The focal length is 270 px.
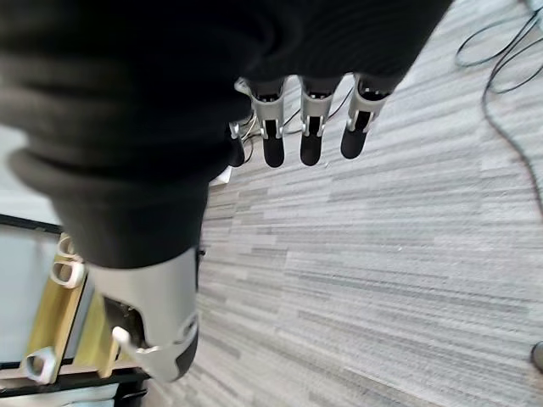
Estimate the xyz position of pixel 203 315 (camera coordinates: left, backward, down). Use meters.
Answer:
(0.245, -1.123, 0.419)

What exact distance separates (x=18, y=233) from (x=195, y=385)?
92.6 cm

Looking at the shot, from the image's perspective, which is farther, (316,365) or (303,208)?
(303,208)

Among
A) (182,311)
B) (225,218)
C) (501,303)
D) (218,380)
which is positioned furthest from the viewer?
(225,218)

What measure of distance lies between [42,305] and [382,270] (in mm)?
1266

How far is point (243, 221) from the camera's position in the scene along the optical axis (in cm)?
109.6

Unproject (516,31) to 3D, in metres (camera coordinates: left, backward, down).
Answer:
(-0.574, -0.578, -0.417)

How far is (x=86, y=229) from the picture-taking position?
5.2cm

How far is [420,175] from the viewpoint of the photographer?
25.49 inches

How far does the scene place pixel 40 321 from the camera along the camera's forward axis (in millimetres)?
1048

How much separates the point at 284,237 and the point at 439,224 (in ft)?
1.48

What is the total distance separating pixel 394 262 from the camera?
2.096 feet

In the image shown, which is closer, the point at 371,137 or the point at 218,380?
the point at 371,137

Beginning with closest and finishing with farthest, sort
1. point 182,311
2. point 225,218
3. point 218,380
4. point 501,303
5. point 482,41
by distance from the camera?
point 182,311 → point 501,303 → point 482,41 → point 218,380 → point 225,218

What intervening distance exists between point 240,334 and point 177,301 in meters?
0.96

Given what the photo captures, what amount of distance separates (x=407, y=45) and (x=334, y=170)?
79.9cm

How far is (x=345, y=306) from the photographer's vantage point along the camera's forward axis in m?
0.69

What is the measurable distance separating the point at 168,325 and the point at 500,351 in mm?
639

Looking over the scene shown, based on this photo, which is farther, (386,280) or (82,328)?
(82,328)

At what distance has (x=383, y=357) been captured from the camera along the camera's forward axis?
1.968 feet

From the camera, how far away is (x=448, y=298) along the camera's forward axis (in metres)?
0.55

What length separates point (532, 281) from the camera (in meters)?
0.46

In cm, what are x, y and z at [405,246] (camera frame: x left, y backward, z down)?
(-34.2, -63.1, 7.1)
